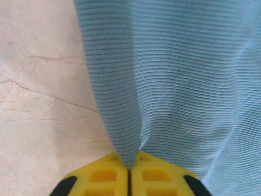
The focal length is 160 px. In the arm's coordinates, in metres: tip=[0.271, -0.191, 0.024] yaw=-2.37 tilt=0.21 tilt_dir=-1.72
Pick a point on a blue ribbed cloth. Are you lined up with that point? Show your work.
Blue ribbed cloth: at (122, 122)
Going straight down, the gripper lands at: (127, 151)
Offset right in the picture ≈ -0.005 m
Offset up in the picture ≈ 0.027 m
Picture right, in the arm's axes = (cos(yaw), sin(yaw)) = (cos(-2.37), sin(-2.37)) = (-0.717, -0.697)
Picture up, in the arm's axes = (-sin(yaw), cos(yaw)) = (0.697, -0.717)
Move = offset right × picture right + offset up × picture up = -0.005 × (-0.717, -0.697) + 0.027 × (0.697, -0.717) = (0.022, -0.016) m
Target = tip + move = (0.271, -0.191) + (0.022, -0.016) = (0.293, -0.207) m
Length of the move = √(0.022² + (-0.016)²) = 0.027 m
Lined up (within 0.02 m)? 0.027 ≥ 0.02, so no
